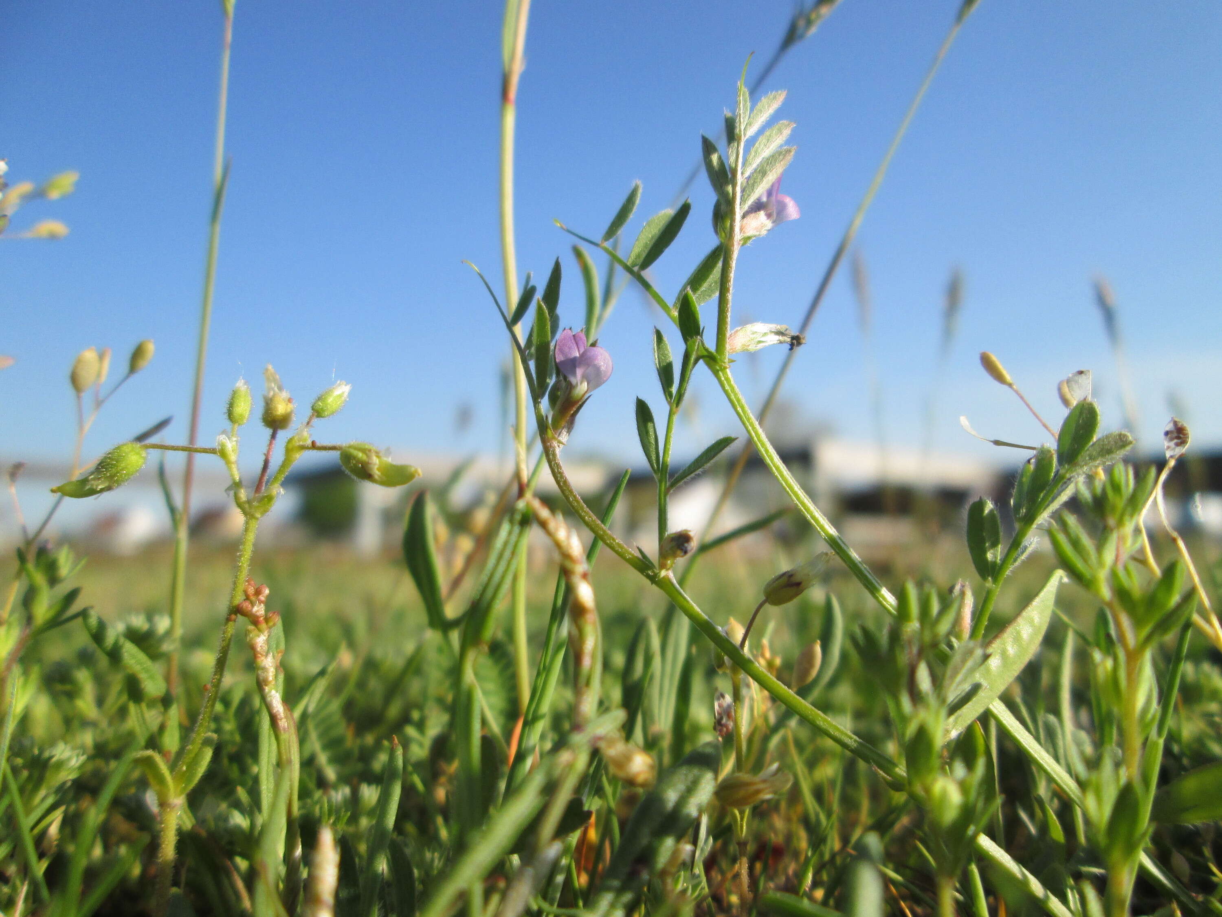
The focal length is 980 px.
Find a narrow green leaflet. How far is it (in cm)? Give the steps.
Location: (1008, 655)
Edges: (948, 739), (1063, 574)
Span in pixels = sqrt((1063 - 948)**2 + (739 - 574)**2) = 201 px
Physical span ~ 1.5 cm
Distance = focal length * physical span / span in pixels = 980 * 1.5 / 201 = 7.3 cm
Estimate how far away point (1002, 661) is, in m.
0.072
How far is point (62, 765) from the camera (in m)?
0.088
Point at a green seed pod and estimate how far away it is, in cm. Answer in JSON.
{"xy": [106, 472], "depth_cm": 8.0}
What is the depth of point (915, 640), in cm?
6.6
